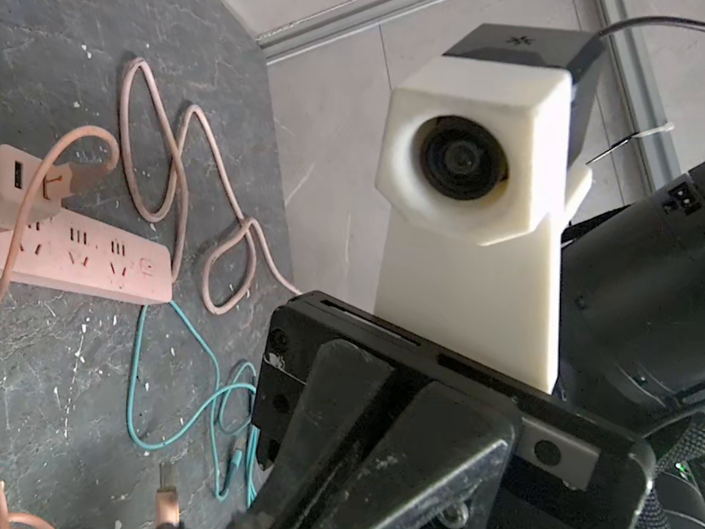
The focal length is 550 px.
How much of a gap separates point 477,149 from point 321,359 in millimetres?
61

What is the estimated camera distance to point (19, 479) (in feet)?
0.91

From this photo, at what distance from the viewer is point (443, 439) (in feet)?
0.44

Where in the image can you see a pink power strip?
[34, 252]

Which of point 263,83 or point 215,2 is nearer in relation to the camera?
point 215,2

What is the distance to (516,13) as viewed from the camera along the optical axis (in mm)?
857

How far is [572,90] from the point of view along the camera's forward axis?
125 mm

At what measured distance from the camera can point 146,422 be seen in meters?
0.41

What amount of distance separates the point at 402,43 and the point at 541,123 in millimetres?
829

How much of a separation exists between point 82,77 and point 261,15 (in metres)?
0.51

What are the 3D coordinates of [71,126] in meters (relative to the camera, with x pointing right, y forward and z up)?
(-0.206, 0.366, 0.096)

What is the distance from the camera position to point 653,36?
813mm

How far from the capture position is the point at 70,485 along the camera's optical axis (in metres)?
0.32

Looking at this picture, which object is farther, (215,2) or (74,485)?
(215,2)

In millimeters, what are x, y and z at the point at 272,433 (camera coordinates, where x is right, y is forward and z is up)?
(-27, 176, -51)

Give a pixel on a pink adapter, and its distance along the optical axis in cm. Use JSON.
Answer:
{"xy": [1, 185], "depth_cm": 21.0}

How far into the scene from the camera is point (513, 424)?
0.15m

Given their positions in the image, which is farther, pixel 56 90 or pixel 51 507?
pixel 56 90

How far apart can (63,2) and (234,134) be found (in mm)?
319
